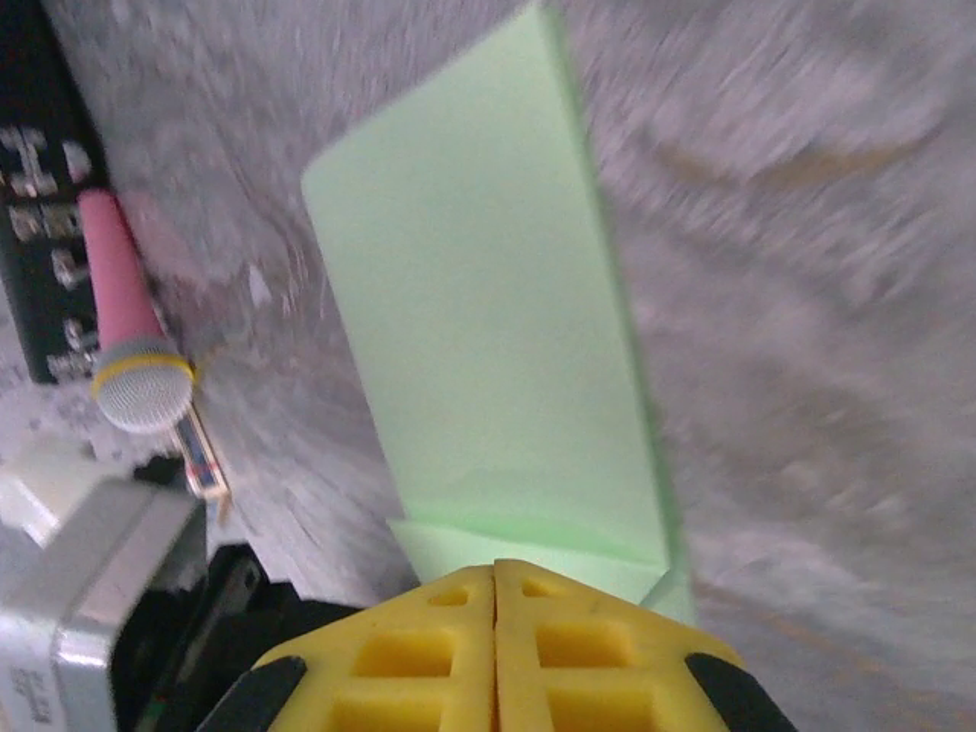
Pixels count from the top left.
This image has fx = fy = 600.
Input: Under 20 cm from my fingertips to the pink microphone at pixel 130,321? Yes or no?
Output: no
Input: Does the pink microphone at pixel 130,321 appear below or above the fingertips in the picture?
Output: above
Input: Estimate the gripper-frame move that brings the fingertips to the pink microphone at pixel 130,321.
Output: 21.2 cm left / 5.2 cm down / 25.8 cm forward
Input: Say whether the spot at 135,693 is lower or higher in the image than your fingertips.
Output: lower
